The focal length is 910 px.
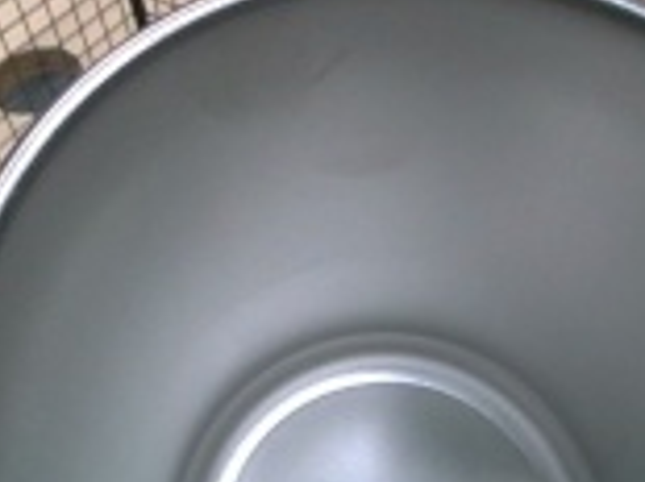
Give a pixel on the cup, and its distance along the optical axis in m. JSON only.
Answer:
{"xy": [439, 380], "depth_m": 0.123}

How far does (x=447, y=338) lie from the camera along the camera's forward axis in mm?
122

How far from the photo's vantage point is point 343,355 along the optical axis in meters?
0.123

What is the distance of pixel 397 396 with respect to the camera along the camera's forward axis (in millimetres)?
123

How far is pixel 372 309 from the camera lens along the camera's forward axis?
0.121 meters

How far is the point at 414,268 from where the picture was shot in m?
0.116

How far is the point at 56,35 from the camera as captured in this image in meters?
0.500

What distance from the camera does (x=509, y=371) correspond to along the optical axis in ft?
0.393
